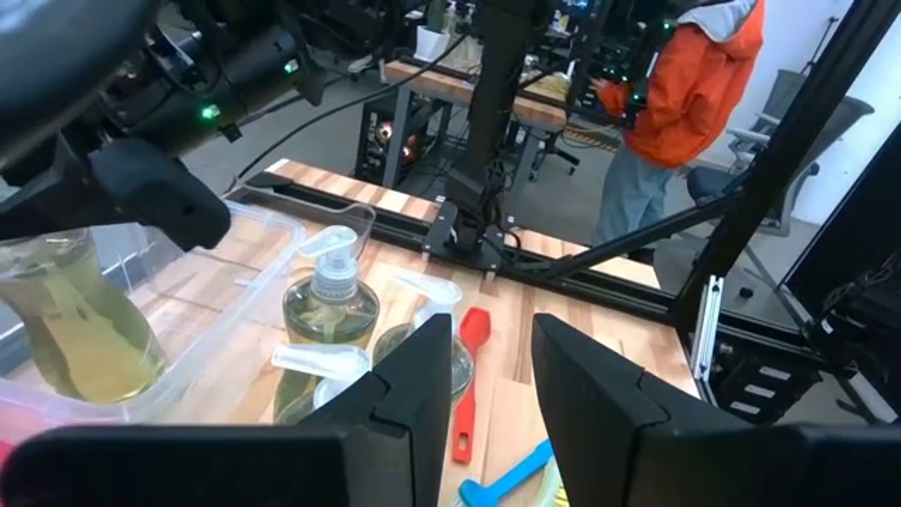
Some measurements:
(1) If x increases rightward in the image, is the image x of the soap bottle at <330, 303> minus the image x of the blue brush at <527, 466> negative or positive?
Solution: negative
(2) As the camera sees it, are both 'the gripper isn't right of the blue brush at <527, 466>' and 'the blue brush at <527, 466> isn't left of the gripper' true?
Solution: yes
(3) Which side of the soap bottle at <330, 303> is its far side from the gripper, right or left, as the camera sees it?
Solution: left
